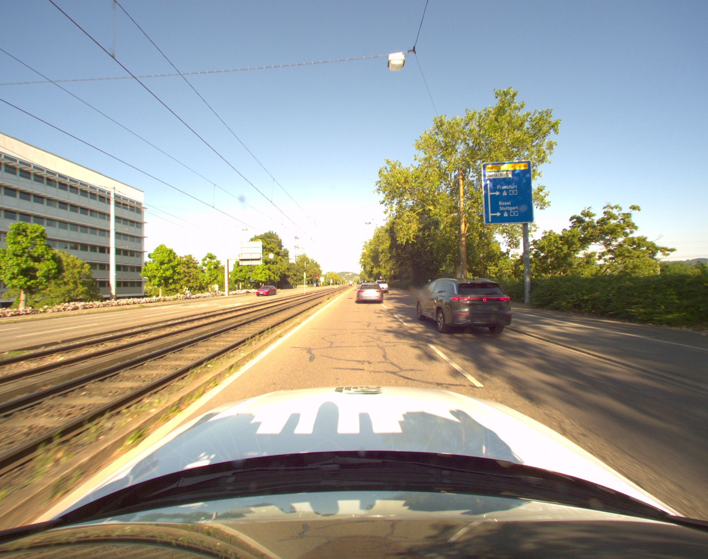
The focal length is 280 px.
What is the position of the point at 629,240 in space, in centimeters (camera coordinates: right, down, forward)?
(1906, -264, 1960)

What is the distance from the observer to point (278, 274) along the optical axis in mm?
72876

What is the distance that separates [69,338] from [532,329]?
15663mm

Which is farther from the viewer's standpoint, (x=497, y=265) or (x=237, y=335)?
(x=497, y=265)

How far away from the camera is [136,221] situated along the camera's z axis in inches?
2534

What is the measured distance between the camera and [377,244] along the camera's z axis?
77100 millimetres

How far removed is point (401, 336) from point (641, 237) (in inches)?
904

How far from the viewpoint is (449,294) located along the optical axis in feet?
26.5

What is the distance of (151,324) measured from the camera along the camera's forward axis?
12.4 meters

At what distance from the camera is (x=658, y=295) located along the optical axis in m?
8.74

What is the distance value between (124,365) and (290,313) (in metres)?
10.8

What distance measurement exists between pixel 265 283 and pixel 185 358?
6754 cm

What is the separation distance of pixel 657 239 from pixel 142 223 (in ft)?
280

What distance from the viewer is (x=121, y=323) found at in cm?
1382

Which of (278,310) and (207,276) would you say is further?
(207,276)

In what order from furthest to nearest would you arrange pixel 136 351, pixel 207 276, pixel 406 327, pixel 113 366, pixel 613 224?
pixel 207 276 → pixel 613 224 → pixel 406 327 → pixel 136 351 → pixel 113 366

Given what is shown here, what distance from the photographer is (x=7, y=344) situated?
9.36 metres

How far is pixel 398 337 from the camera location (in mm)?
7836

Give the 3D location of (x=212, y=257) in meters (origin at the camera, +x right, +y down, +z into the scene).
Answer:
(-22.50, -3.46, 44.90)

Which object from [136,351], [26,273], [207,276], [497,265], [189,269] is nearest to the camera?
[136,351]

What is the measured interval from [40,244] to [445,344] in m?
30.0

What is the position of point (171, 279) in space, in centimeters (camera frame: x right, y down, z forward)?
(-2181, -3, 3381)

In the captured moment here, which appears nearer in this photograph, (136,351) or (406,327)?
(136,351)
